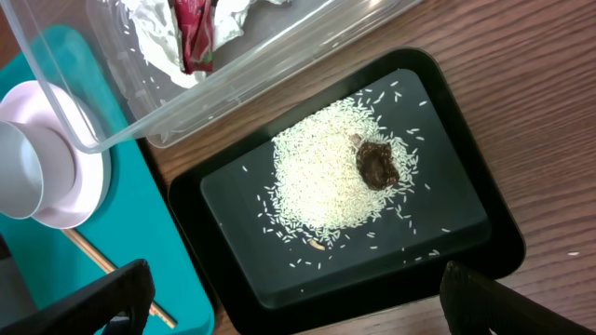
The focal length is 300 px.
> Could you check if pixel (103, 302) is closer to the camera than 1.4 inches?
No.
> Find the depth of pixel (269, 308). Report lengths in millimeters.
337 millimeters.
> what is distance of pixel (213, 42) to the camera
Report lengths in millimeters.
281 millimeters.
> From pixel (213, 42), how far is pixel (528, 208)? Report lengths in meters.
0.31 meters.
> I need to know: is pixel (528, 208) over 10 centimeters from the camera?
Yes.
